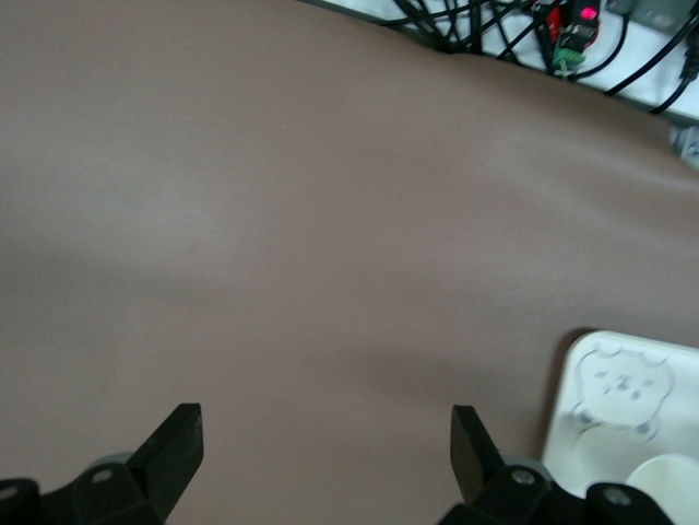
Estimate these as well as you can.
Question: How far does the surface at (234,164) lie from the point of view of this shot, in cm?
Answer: 38.8 cm.

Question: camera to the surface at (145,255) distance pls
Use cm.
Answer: 38.5 cm.

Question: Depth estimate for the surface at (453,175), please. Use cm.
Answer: 40.2 cm.

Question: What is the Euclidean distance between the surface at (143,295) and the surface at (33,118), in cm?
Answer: 18.4 cm.

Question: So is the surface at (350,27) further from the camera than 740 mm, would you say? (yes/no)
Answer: No.

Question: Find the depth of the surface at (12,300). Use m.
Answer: 0.378 m.

